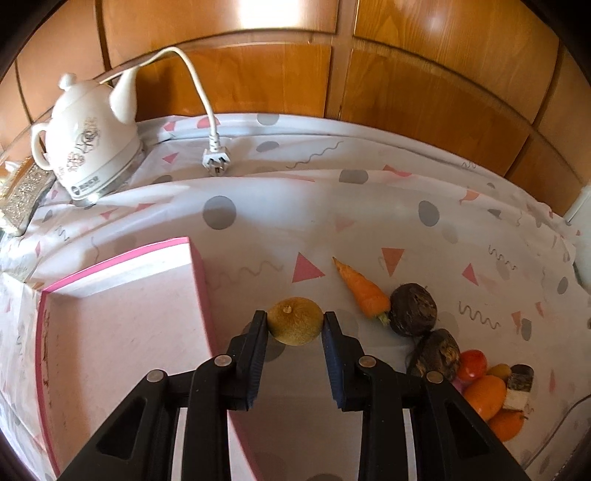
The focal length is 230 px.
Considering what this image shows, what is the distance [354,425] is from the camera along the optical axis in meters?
0.119

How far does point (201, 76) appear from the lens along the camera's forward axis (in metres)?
0.235

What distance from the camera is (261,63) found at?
224 millimetres

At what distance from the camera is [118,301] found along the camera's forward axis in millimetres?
150

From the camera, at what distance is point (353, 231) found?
0.210 metres

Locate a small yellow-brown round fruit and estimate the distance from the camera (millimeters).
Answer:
[294, 320], 106 millimeters

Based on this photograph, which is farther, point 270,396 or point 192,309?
point 192,309

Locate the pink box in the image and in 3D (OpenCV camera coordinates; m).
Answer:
(122,326), at (-0.140, 0.056, 0.140)

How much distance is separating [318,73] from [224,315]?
0.317 meters

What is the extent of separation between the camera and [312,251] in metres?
0.194

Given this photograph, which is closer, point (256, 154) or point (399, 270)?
point (399, 270)

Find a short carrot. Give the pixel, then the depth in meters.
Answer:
(364, 289), 0.164 meters

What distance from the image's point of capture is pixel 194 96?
26.3cm

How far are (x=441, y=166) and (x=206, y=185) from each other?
32.7 cm

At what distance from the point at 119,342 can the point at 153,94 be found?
0.365m

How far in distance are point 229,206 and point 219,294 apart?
3.15 inches

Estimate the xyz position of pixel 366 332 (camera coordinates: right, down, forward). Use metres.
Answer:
(0.055, 0.056, 0.159)

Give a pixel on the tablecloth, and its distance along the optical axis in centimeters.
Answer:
(281,222), 20.5 centimeters

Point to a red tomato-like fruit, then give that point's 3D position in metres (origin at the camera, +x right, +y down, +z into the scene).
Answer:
[473, 365], at (0.142, 0.085, 0.122)

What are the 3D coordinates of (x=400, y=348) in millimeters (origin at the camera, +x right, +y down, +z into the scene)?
(83, 71, 153)

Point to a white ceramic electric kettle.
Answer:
(89, 141)

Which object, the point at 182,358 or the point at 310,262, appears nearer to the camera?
the point at 182,358

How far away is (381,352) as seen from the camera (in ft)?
0.494
